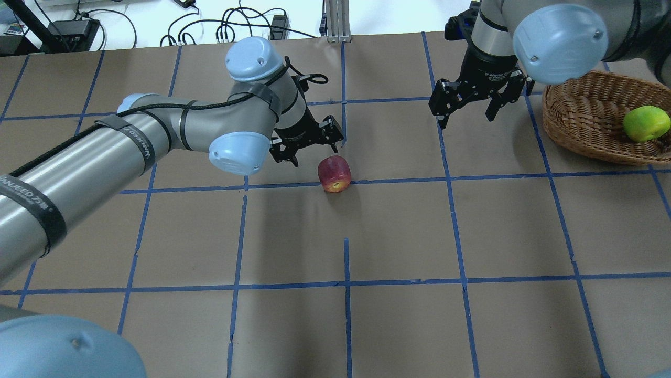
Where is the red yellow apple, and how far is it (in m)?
(334, 171), 0.827 m
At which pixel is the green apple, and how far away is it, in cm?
(642, 123), 81.8 cm
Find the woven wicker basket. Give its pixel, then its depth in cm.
(586, 113), 90.6 cm
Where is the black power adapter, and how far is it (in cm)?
(65, 35), 123.0 cm
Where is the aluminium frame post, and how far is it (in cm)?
(337, 11), 97.3 cm
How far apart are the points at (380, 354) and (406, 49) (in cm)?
80.4
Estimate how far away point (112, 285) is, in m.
0.813
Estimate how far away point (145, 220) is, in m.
0.871
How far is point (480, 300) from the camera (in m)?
0.758
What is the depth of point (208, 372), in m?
0.727
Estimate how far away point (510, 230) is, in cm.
81.5
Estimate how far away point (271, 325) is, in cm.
75.8
